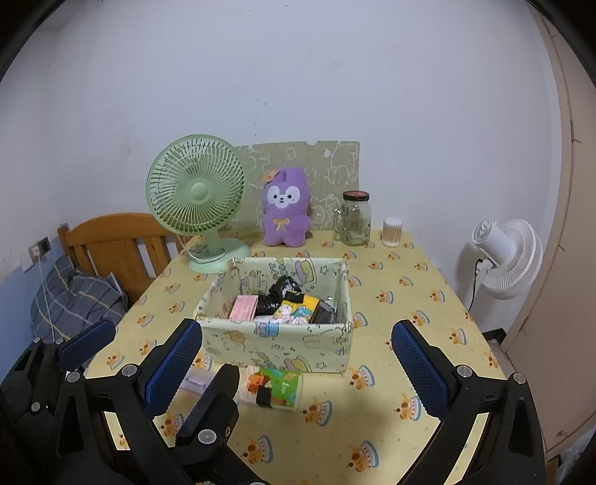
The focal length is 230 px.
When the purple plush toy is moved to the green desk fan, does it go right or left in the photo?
left
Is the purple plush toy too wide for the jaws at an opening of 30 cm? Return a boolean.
false
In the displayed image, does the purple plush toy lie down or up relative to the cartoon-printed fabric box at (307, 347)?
up
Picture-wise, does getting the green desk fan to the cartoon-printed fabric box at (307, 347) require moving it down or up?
down
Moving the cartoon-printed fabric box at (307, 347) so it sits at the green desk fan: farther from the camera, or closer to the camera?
farther
